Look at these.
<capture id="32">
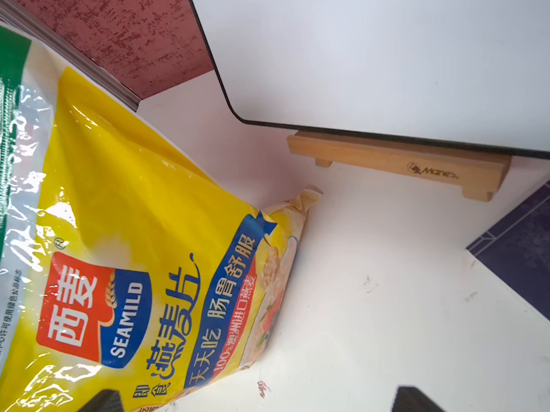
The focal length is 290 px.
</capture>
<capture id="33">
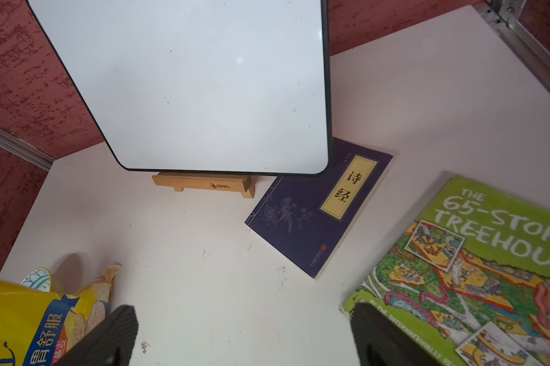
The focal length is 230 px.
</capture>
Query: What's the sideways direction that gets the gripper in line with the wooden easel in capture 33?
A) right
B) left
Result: B
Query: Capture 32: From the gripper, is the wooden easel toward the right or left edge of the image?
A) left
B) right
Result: B
